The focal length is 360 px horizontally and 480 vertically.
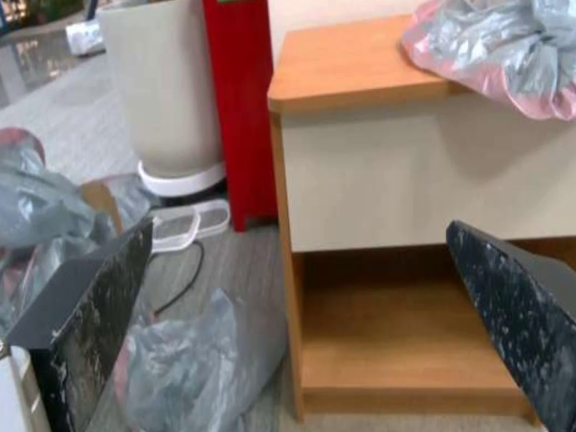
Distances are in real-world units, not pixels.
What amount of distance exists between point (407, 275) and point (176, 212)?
2.298 feet

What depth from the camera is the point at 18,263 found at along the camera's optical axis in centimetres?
66.3

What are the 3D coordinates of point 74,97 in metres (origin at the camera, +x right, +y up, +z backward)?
(-1.540, 0.641, -2.464)

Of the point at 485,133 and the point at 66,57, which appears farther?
the point at 66,57

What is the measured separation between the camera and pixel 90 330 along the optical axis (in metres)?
0.08

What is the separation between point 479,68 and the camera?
0.36m

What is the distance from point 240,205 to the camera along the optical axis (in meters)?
1.03

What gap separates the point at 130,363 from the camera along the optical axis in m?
0.63

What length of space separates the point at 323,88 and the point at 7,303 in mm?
631

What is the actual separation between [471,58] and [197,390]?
1.696 ft

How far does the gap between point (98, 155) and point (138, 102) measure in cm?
79.4

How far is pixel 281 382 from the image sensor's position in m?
0.67

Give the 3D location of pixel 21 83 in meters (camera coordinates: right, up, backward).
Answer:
(-2.391, 0.893, -3.031)

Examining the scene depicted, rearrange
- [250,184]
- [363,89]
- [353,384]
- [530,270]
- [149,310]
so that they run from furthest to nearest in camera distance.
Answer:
1. [250,184]
2. [149,310]
3. [353,384]
4. [363,89]
5. [530,270]

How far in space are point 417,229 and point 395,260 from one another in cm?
33.8

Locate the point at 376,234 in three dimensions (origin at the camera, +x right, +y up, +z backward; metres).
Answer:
(0.112, -0.018, -0.460)

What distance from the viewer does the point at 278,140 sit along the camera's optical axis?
41.6 cm

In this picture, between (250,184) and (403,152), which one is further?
(250,184)

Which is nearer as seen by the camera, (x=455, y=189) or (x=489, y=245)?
(x=489, y=245)

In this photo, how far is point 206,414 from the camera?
0.54 meters

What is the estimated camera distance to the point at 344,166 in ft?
1.39

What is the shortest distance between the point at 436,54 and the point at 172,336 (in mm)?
572

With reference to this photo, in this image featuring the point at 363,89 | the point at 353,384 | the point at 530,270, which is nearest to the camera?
the point at 530,270
